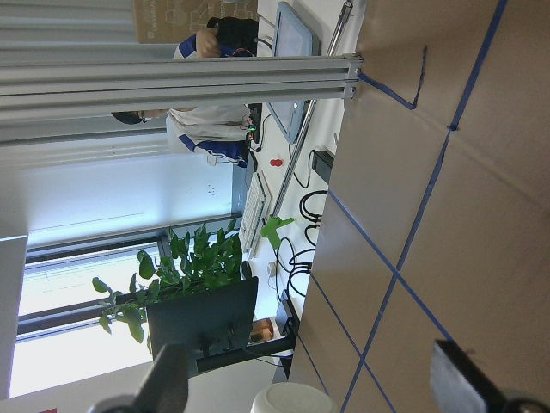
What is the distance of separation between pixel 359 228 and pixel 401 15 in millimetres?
349

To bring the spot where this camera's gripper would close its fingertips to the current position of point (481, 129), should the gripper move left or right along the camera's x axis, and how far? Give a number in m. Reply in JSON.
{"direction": "right", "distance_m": 0.218}

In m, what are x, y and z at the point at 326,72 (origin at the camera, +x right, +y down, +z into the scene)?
(0.077, -0.205, 0.612)

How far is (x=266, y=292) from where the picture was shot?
5.044ft

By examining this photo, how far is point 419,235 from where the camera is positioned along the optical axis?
57.1 centimetres

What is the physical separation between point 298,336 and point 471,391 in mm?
1036

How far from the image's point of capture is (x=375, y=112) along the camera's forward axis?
0.623m

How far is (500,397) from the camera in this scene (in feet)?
0.364

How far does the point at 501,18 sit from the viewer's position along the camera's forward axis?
40.6 centimetres

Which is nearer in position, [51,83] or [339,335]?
[51,83]

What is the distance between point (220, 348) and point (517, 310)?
1.020 m

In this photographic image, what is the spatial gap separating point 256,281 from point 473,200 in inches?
30.07

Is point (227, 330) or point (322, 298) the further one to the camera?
point (227, 330)

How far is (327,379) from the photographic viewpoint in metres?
0.955

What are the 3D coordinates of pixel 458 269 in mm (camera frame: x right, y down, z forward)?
(233, 81, 512)

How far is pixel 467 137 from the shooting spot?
46.8 cm

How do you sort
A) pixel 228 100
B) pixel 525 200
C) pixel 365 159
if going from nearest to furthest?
pixel 525 200 < pixel 228 100 < pixel 365 159

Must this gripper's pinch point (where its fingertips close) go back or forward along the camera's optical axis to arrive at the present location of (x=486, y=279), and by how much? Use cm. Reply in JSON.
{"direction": "forward", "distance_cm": 31.2}

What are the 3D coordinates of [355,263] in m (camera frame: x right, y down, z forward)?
(0.147, 0.107, 0.751)

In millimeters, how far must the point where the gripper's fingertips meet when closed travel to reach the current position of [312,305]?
840

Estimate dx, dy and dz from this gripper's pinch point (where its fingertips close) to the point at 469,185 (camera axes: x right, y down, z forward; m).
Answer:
(0.218, -0.083, 0.315)

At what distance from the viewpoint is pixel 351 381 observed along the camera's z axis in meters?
0.842

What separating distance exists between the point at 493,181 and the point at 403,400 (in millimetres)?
426

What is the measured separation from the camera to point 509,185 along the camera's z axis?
42.7 centimetres

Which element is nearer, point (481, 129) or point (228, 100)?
point (481, 129)

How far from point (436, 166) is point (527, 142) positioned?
0.427ft

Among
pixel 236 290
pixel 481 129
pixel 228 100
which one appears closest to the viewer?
pixel 481 129
